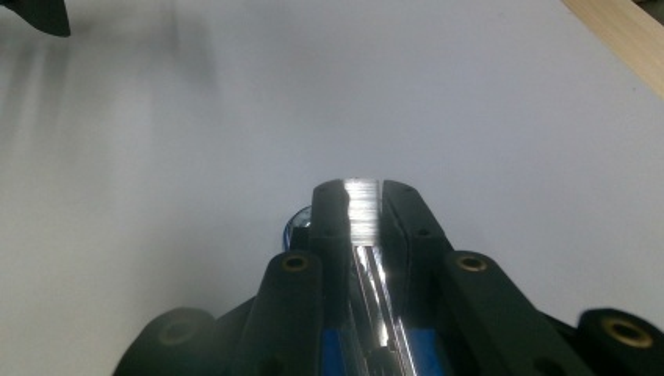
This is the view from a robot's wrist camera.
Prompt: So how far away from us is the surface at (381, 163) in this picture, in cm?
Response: 19.7 cm from the camera.

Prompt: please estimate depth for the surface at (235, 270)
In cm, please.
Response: The camera is 16.4 cm from the surface at (235, 270).

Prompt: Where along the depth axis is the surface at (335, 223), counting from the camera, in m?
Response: Estimated at 0.081 m.

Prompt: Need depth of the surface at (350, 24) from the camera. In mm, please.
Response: The camera is 272 mm from the surface at (350, 24).

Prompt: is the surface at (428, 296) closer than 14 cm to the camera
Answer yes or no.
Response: Yes

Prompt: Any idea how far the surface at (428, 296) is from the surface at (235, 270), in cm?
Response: I get 11.1 cm.

